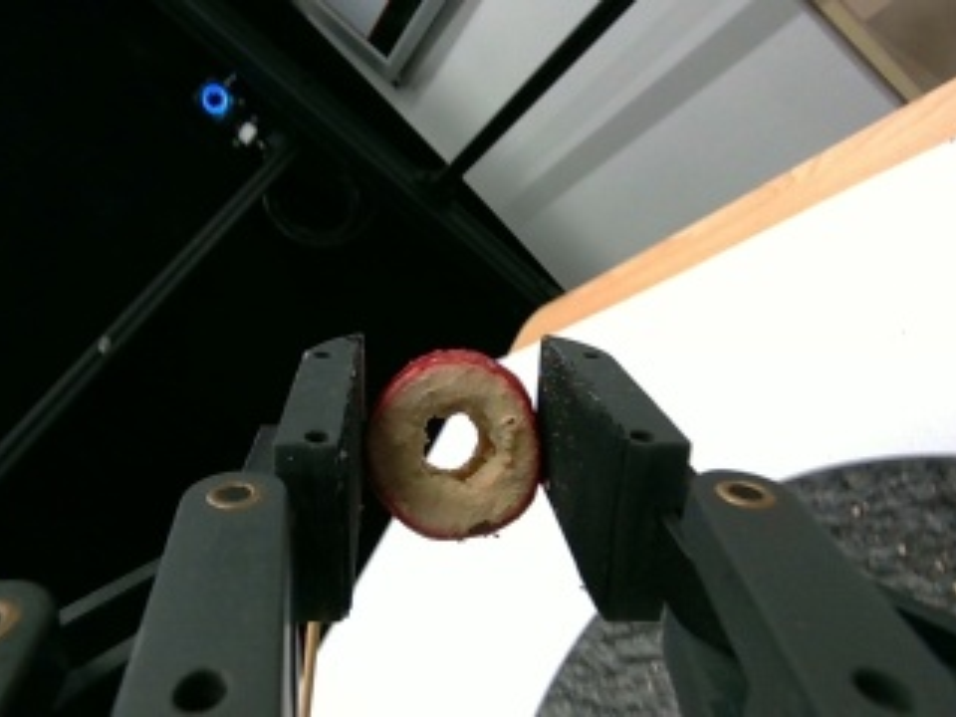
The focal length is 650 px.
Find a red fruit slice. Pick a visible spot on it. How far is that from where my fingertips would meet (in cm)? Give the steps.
Where the fingertips would meet: at (453, 395), depth ≈ 11.2 cm
Red fruit slice: at (452, 503), depth ≈ 10.2 cm
Forward = object depth - fingertip depth = 10.2 - 11.2 = -1.0 cm
Right of the fingertips ≈ -0.1 cm
Down from the fingertips ≈ 1.6 cm
Distance = √(forward² + right² + down²) = √((-1.0)² + (-0.1)² + 1.6²) = 1.9 cm
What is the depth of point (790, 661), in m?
0.047
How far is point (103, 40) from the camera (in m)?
1.425
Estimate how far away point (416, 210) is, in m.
1.566
